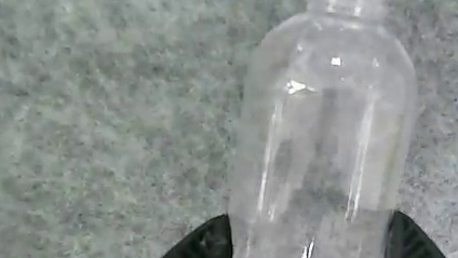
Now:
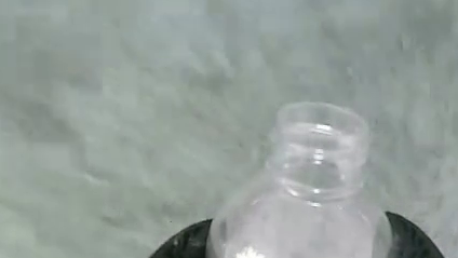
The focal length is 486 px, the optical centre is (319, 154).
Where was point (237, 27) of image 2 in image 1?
out of view
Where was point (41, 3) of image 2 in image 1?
out of view
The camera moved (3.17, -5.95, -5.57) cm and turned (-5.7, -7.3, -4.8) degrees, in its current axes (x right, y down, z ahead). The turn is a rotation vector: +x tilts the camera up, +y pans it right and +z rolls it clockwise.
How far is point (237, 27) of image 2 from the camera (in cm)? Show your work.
Match in image 1: out of view, so can't triangulate
Depth by eye ≈ 16.5 cm
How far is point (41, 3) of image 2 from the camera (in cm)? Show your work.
Match in image 1: out of view, so can't triangulate
Depth by eye ≈ 16.0 cm
